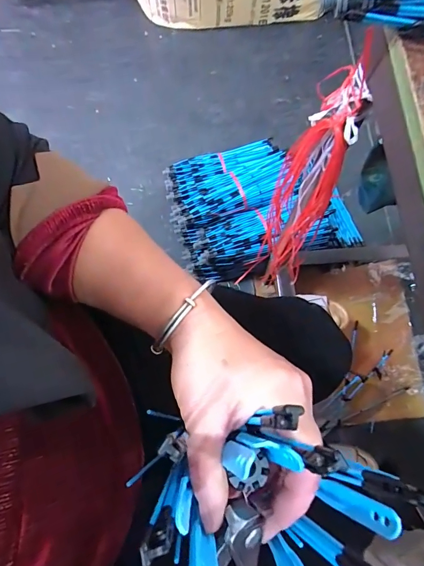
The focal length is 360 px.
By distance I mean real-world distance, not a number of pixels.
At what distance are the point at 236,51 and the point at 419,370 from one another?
4.066 feet

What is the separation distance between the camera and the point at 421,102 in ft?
0.864

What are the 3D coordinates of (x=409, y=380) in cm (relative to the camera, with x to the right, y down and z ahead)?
(53.8, 26.6, 98.5)

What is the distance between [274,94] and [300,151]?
2.907 feet

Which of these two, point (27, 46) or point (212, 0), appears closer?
point (212, 0)

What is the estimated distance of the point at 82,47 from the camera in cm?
133.9

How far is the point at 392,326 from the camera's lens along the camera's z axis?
1031 millimetres

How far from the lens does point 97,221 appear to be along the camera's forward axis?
241mm

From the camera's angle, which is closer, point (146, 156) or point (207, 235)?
point (207, 235)

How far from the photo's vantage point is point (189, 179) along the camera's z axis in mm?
1023

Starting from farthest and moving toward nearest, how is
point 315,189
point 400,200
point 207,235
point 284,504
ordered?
1. point 207,235
2. point 315,189
3. point 400,200
4. point 284,504

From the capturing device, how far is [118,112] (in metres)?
1.220

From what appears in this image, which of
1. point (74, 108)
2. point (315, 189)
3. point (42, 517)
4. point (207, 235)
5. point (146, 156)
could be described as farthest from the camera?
point (74, 108)

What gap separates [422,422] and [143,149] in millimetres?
1138

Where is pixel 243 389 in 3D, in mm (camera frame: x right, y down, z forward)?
(16, 55, 185)

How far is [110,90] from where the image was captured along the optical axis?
4.156 ft

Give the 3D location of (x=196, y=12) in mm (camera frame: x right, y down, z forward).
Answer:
(-53, -939, 1257)

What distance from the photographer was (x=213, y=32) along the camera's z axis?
133.1 centimetres

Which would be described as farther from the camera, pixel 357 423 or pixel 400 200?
pixel 357 423

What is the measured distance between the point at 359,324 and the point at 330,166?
701 mm

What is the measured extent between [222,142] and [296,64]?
1.384 ft

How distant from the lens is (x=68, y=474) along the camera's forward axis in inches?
8.72

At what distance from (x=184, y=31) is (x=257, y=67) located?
29.2cm
